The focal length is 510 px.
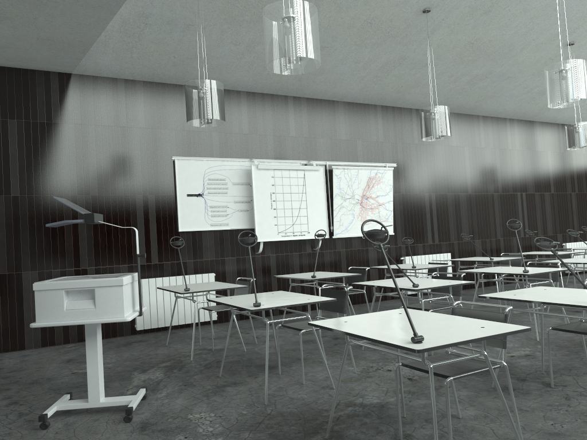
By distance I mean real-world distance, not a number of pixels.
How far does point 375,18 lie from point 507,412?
5249 mm

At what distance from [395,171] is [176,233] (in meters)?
3.91

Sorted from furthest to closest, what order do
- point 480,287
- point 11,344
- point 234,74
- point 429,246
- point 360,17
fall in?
point 480,287, point 429,246, point 234,74, point 360,17, point 11,344

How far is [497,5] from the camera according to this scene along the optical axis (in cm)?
658

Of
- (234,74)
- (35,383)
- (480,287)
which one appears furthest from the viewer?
(480,287)

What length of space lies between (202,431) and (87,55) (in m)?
4.72

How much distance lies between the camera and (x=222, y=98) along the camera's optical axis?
4.77 meters

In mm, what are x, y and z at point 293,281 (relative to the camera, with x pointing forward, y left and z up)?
(7476, 4, -906)

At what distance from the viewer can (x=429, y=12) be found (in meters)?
6.42

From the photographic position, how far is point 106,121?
6.35m

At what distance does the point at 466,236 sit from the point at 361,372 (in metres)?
3.98

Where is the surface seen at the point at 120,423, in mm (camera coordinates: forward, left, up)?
(3264, 1114, -1309)

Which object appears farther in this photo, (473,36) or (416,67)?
(416,67)

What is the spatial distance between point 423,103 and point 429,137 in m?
2.71

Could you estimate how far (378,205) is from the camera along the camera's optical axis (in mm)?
8188

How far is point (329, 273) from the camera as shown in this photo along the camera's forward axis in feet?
20.5

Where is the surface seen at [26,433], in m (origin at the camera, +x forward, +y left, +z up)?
(3.17, 1.67, -1.33)

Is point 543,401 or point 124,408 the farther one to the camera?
point 124,408

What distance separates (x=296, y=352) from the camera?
496 centimetres

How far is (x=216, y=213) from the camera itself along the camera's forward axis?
6.91 metres

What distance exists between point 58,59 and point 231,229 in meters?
2.93

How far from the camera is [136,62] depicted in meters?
6.27
